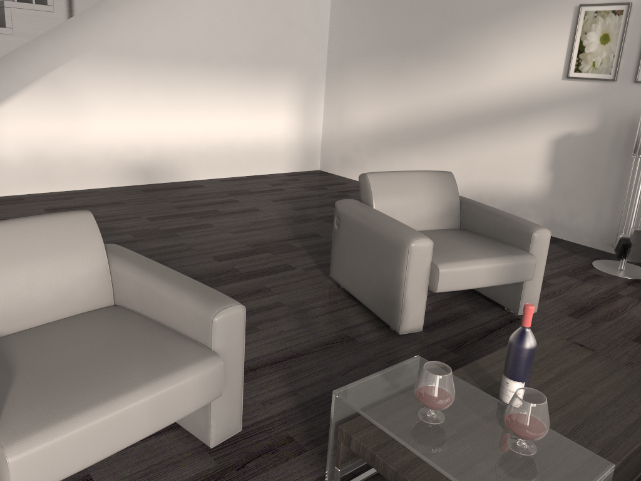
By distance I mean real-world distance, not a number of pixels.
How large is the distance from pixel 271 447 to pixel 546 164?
12.6ft

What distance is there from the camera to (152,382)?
156 centimetres

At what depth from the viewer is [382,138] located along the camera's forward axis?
20.7 ft

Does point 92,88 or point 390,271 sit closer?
point 390,271

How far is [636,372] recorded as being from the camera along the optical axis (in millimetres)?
2138

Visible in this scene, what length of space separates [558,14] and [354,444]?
4241 mm

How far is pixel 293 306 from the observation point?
10.2 ft

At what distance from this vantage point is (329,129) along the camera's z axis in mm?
7007

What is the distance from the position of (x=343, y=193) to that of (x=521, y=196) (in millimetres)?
1824

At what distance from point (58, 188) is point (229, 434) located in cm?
408

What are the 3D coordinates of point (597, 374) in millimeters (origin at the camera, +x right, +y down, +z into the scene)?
(1053, 590, 2109)

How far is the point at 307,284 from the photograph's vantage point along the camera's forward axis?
3.44 m

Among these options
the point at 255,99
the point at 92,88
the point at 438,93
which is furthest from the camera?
the point at 255,99

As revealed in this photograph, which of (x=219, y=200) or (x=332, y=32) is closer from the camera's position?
(x=219, y=200)

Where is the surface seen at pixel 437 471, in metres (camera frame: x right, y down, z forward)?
(0.32, 0.70, 1.53)

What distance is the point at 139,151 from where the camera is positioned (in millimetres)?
5653

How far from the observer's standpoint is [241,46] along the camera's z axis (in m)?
6.10

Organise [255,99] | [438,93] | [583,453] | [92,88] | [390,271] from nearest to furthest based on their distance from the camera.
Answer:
[583,453] < [390,271] < [92,88] < [438,93] < [255,99]

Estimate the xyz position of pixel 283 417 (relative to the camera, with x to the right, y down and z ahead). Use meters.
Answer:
(-0.14, 0.76, 2.13)

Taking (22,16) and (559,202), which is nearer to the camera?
(22,16)

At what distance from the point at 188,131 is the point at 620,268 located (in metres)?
4.27

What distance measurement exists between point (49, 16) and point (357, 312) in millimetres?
3034

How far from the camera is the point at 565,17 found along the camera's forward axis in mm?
4578
